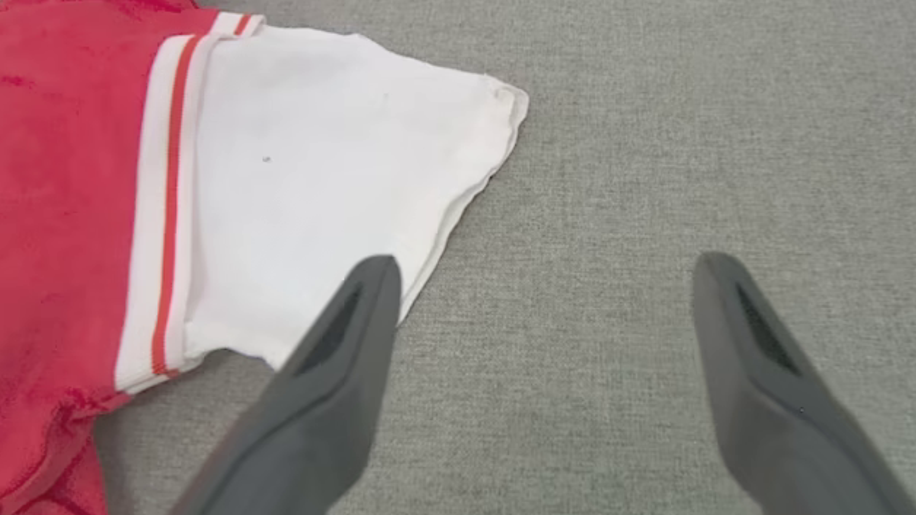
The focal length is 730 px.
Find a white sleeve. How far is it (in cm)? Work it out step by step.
Location: (352, 139)
Endpoints: (194, 192), (462, 211)
Size in pixels = √((462 − 194)² + (211 − 192)²) = 269 px
True size ≈ 8.9 cm
Distance = focal length × true size / size in pixels = 730 × 8.9 / 269 = 24.2 cm
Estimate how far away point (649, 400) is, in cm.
21.3
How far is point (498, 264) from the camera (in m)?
0.241
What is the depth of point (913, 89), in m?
0.291
